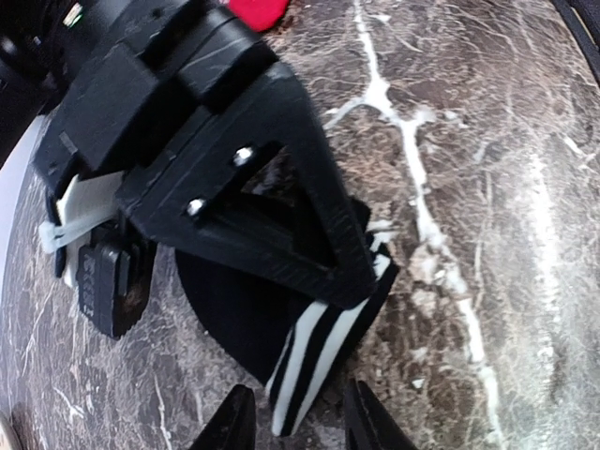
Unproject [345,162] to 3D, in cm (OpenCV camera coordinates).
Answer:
(2.4, -2.9, 14.3)

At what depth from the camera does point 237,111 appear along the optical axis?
78 mm

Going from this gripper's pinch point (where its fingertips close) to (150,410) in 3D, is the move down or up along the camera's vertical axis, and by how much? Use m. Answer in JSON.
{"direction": "down", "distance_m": 0.058}

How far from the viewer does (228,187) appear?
0.09 m

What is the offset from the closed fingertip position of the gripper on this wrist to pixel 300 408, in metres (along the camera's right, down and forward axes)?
(0.001, 0.018, 0.021)

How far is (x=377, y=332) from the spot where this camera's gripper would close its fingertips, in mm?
42

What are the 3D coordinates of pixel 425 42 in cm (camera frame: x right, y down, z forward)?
(6.9, -9.5, 13.8)

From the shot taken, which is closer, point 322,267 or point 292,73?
point 292,73

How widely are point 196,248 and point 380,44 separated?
141 millimetres

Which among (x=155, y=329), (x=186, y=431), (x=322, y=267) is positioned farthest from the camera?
(x=155, y=329)

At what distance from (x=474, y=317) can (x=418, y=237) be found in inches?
1.50

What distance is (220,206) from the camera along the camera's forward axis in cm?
10.5

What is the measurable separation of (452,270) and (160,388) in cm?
16.6

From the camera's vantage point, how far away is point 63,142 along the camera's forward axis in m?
0.06

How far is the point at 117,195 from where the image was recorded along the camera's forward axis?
0.09m

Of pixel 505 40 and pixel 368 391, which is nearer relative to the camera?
pixel 368 391

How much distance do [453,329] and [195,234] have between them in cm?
9.6

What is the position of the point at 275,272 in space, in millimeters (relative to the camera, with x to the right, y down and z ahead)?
(-5, 15, 104)

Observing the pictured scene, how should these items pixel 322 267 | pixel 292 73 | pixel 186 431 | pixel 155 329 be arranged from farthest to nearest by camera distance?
pixel 155 329
pixel 186 431
pixel 322 267
pixel 292 73

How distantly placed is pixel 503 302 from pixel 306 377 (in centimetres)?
7.9

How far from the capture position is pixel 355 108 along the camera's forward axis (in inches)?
5.81

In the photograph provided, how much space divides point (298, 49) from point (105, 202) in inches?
5.52

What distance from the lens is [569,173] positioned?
9.4cm

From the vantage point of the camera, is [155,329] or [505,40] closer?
[505,40]

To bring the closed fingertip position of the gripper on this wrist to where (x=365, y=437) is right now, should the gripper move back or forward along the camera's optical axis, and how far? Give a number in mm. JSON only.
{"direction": "back", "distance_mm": 27}

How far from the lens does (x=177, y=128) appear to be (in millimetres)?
81

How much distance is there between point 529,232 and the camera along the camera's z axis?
3.88 inches
